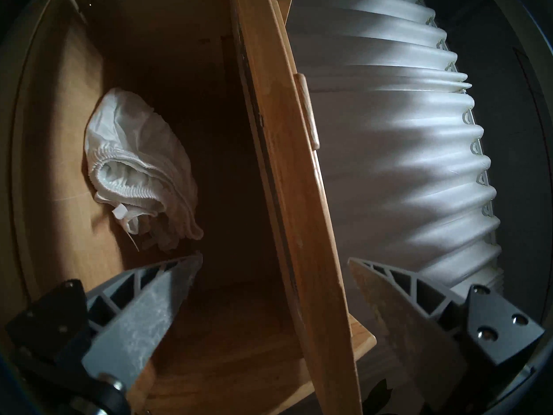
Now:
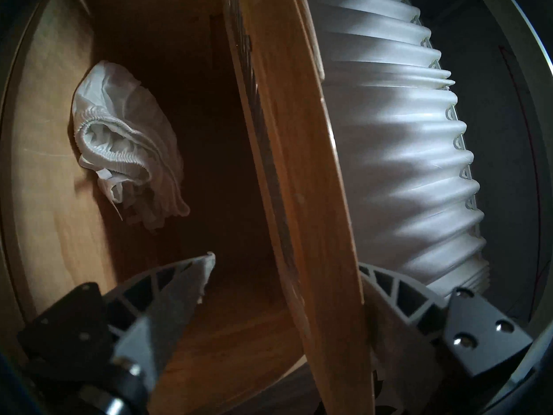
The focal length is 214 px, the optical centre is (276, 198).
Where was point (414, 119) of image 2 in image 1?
[429, 124]
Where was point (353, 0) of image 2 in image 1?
[366, 2]
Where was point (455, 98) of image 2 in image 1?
[472, 102]
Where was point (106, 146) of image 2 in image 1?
[122, 180]
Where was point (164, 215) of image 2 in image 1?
[178, 237]
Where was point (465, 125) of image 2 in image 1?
[482, 129]
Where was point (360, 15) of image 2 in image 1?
[374, 17]
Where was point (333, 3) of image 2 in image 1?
[345, 6]
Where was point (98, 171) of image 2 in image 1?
[114, 209]
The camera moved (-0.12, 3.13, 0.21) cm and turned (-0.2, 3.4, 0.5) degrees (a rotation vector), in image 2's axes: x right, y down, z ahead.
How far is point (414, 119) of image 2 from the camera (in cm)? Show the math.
Match in image 1: (429, 124)
Lens distortion: too large to triangulate
Depth by eye ≈ 133.7 cm
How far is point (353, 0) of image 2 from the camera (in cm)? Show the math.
Match in image 1: (366, 2)
Lens distortion: too large to triangulate
Depth by eye ≈ 125.0 cm
